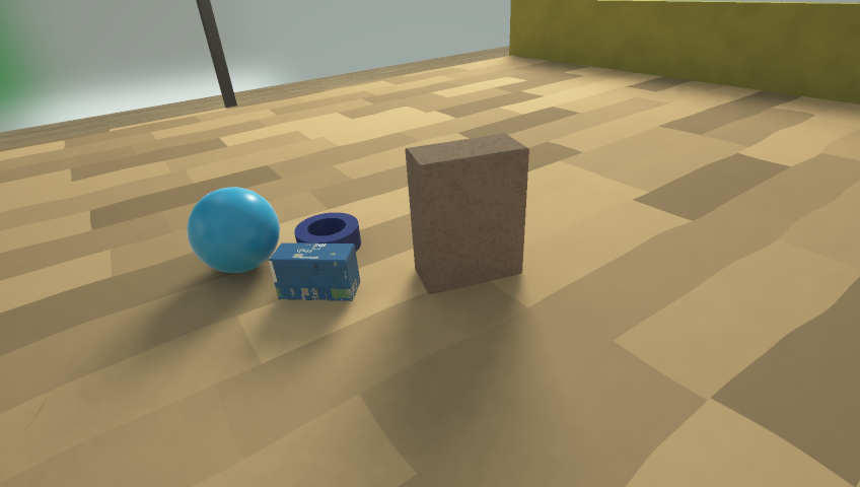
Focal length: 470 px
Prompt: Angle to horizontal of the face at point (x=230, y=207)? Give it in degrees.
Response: 35

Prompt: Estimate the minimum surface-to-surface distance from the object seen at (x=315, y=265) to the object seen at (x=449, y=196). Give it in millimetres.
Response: 43

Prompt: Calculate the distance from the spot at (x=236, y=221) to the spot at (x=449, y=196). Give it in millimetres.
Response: 156

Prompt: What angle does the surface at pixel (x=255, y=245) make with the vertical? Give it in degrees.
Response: 2

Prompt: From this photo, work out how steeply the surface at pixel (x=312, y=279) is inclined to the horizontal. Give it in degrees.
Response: 90

